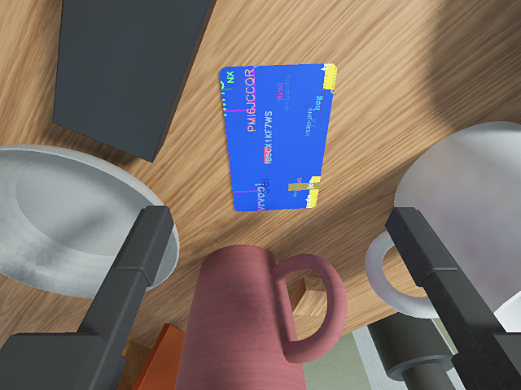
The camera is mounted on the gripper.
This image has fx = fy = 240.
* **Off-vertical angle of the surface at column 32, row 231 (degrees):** 54
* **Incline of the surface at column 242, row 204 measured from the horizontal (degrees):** 0
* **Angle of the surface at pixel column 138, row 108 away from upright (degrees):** 90
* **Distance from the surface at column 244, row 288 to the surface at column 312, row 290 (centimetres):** 7.7
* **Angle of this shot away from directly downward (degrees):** 37
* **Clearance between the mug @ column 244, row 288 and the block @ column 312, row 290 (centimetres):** 2.0
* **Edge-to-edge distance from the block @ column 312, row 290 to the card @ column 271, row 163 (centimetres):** 7.9
